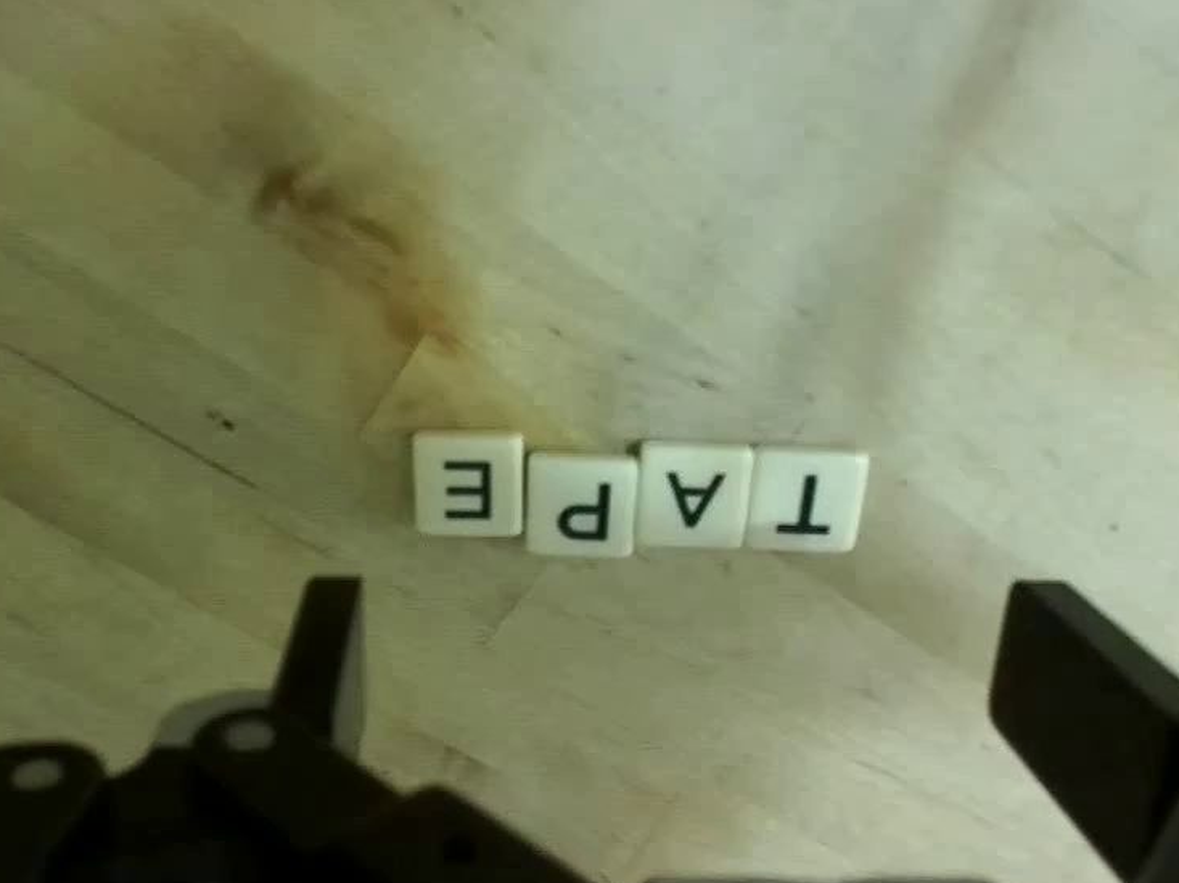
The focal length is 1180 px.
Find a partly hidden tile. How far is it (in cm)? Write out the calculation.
Position in the image: (805, 481)
Edges: (752, 495), (861, 505)
Apparent span = √((861 - 752)² + (505 - 495)²) = 109 px
Real span ≈ 1.9 cm
Distance = focal length · real span / apparent span = 1180 · 1.9 / 109 = 20.6 cm
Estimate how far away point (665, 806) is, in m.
0.24
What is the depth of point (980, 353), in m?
0.19
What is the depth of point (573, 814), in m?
0.24
